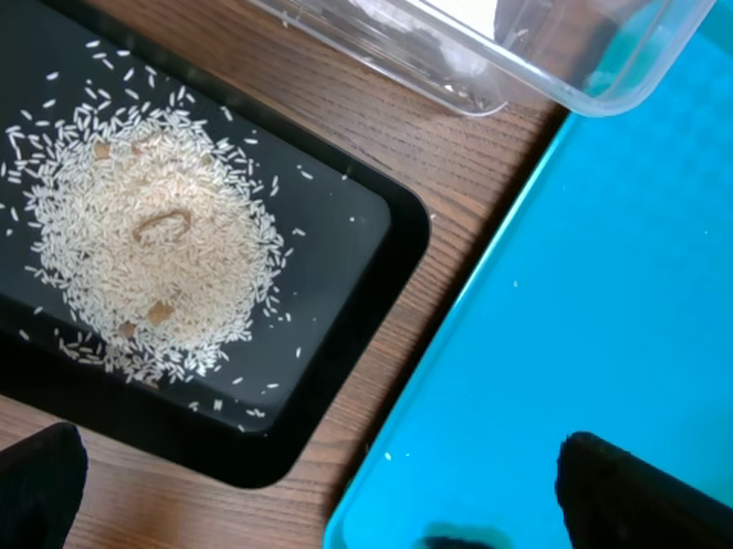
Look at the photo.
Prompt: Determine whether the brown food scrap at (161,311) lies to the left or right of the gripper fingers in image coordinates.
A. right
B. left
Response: B.

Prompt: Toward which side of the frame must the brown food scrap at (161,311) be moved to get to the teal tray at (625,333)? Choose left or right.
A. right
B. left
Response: A.

